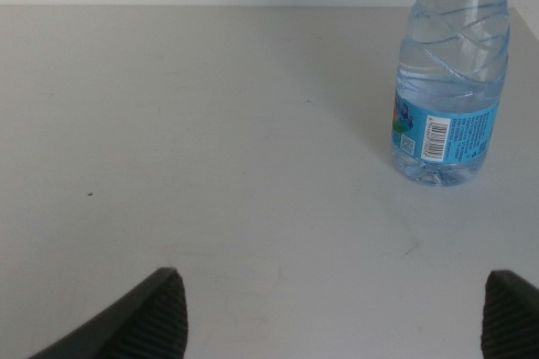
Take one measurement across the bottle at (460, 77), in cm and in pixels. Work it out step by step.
Real size ≈ 6.4 cm
Edge pixels: (397, 68), (503, 84)
Size in the image = sqrt((503 - 397)^2 + (84 - 68)^2) = 107 px
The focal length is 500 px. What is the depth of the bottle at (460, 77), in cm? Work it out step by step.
Depth = focal length * real size / size in the image = 500 * 6.4 / 107 = 29.9 cm
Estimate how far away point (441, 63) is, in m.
0.29
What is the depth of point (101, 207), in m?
0.33
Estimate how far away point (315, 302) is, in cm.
27.4
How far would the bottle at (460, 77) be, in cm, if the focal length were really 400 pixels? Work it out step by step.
Depth = focal length * real size / size in the image = 400 * 6.4 / 107 = 23.9 cm
